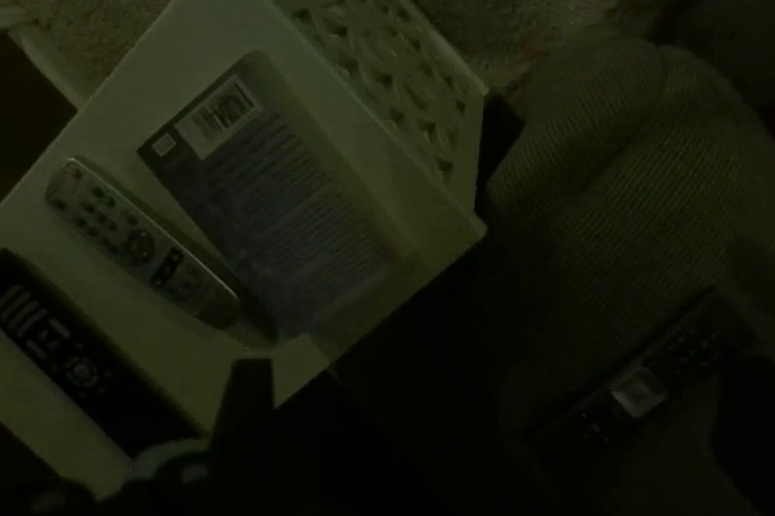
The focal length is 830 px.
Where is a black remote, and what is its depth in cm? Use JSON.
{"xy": [53, 335], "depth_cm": 62.5}
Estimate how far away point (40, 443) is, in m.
0.686
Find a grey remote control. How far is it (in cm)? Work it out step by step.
Location: (125, 233)
Opposite edges: (55, 175), (232, 322)
Apparent span = √((232 − 55)² + (322 − 175)²) = 230 px
Physical span ≈ 16.3 cm
Distance from the camera = focal length × physical span / apparent span = 830 × 16.3 / 230 = 58.8 cm
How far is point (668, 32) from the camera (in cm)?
82.4
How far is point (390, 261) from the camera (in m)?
0.560
